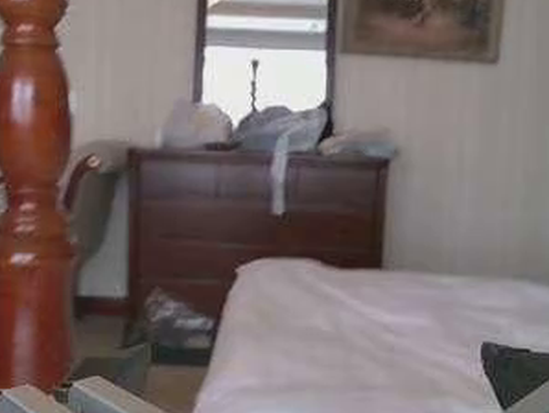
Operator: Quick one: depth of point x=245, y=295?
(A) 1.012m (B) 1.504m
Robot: (B)
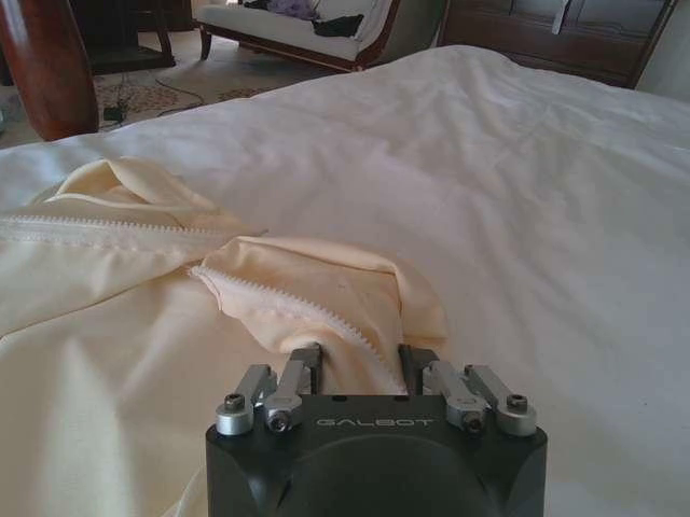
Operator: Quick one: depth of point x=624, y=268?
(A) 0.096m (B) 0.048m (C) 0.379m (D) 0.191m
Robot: (C)
